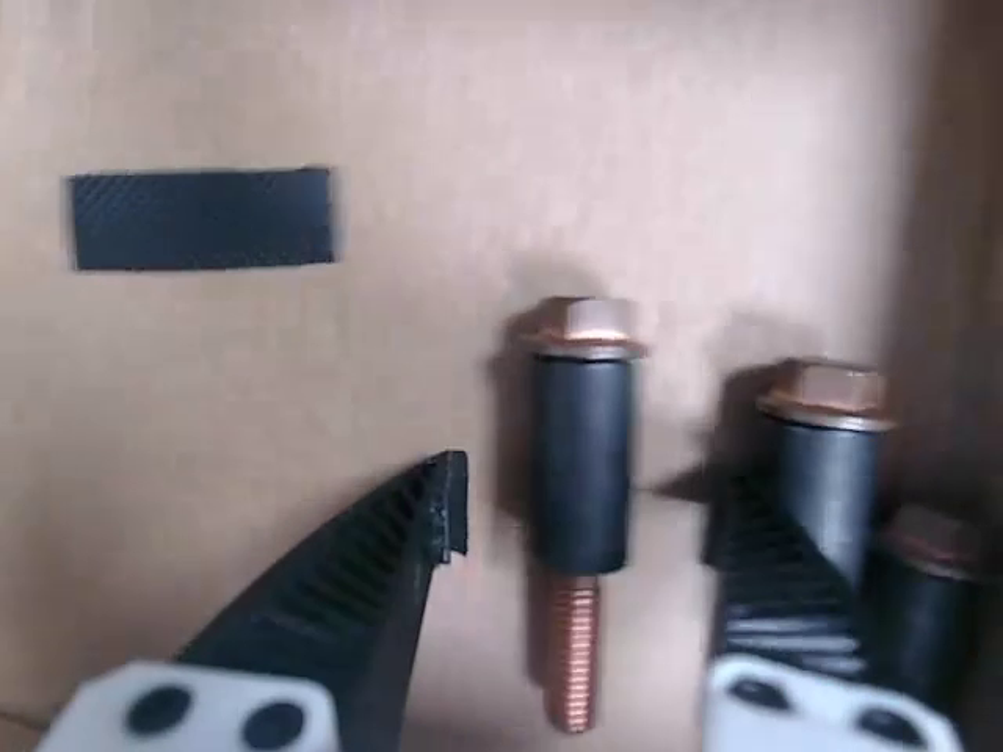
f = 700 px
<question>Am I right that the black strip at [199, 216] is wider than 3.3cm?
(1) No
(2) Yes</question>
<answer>1</answer>
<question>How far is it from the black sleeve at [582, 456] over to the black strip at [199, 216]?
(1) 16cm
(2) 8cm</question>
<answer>2</answer>
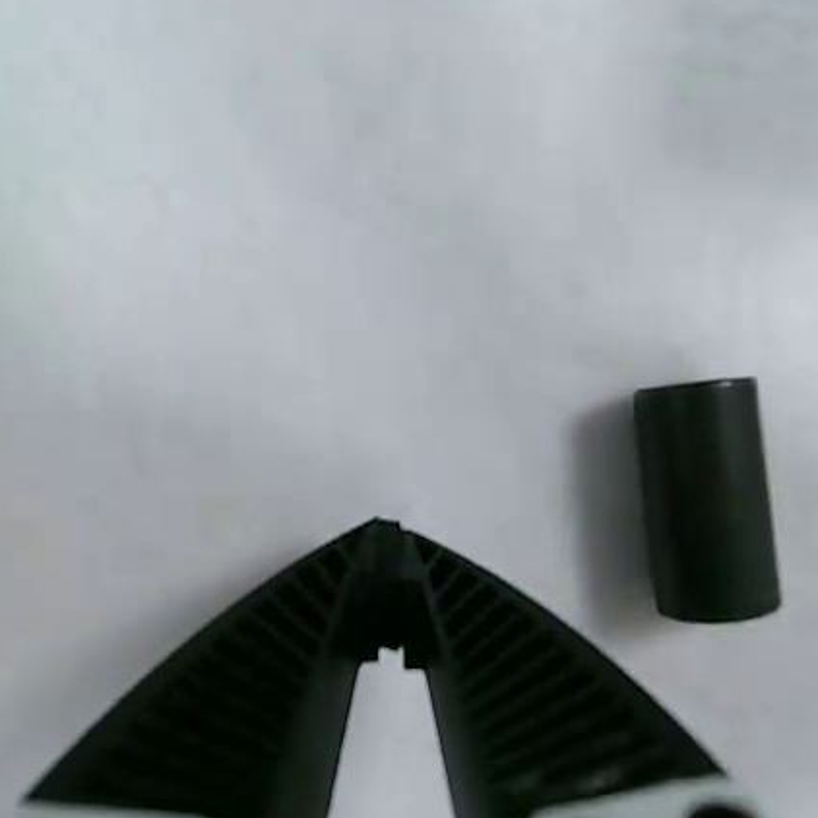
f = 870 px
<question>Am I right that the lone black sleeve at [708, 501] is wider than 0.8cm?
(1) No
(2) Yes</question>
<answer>2</answer>
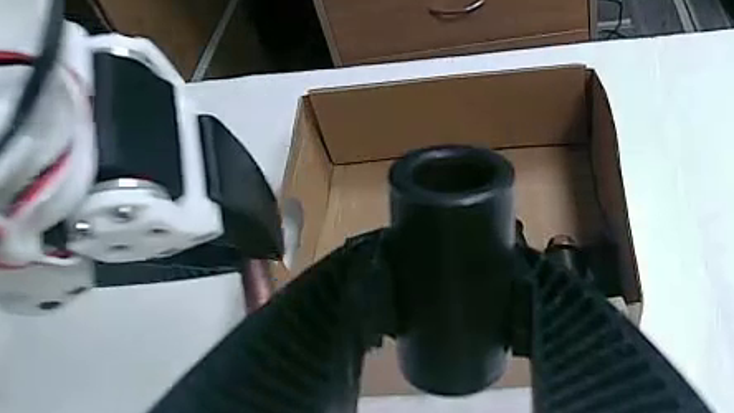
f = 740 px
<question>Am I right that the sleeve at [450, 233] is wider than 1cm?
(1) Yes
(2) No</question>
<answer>1</answer>
